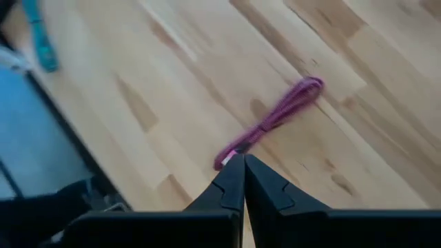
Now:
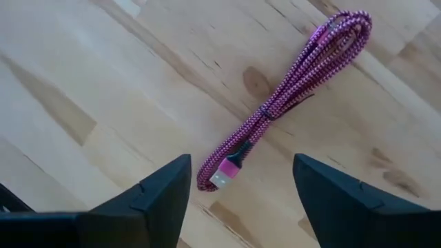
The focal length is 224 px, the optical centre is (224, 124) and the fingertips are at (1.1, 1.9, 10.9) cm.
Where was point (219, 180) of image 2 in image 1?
[227, 162]
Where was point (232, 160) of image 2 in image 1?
[238, 152]
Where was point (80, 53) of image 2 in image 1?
[158, 78]
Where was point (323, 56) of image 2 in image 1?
[296, 98]
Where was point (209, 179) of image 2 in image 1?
[221, 162]
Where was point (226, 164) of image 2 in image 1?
[233, 153]
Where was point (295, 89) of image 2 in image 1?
[279, 115]
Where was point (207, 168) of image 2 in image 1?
[221, 155]
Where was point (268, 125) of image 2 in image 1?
[262, 134]
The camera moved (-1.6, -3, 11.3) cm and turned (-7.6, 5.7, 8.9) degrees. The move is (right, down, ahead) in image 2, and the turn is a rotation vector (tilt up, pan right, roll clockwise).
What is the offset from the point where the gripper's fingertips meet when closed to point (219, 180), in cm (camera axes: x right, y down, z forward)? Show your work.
Match in image 1: (227, 162)
Lens distortion: small
Without the rotation = (227, 162) rotated by (7.6, -5.7, -8.9) degrees = (208, 133)
Shift in y = 133 - 180 = -47 px
Pixels from centre = 133 - 124 = 9 px
Depth = (focal length * move down - pixels from centre * move ahead) / shift = (224 * (-3) - 9 * 11.3) / (-47) = (-672 - 101.7) / (-47) = -773.7 / (-47) = 16.5 cm
Right of the camera = (x - centre x) * depth / focal length = (219 - 224) * 16.5 / 224 = -0.4 cm
Down from the camera = (y - centre y) * depth / focal length = (180 - 124) * 16.5 / 224 = 4.1 cm
From the fingertips = (right, down, depth) - fingertips = (-0.4, 4.1, 16.5) - (1.1, 1.9, 10.9) = (-1.5, 2.2, 5.6) cm
Between the fingers? no
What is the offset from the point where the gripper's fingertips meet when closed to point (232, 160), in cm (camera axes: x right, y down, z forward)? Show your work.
Match in image 1: (238, 152)
Lens distortion: small
Without the rotation = (238, 152) rotated by (7.6, -5.7, -8.9) degrees = (218, 121)
Shift in y = 121 - 160 = -39 px
Pixels from centre = 121 - 124 = -3 px
Depth = (focal length * move down - pixels from centre * move ahead) / shift = (224 * (-3) - (-3) * 11.3) / (-39) = (-672 - (-33.9)) / (-39) = -638.1 / (-39) = 16.4 cm
Right of the camera = (x - centre x) * depth / focal length = (232 - 224) * 16.4 / 224 = 0.6 cm
Down from the camera = (y - centre y) * depth / focal length = (160 - 124) * 16.4 / 224 = 2.6 cm
From the fingertips = (right, down, depth) - fingertips = (0.6, 2.6, 16.4) - (1.1, 1.9, 10.9) = (-0.5, 0.7, 5.5) cm
Between the fingers? no
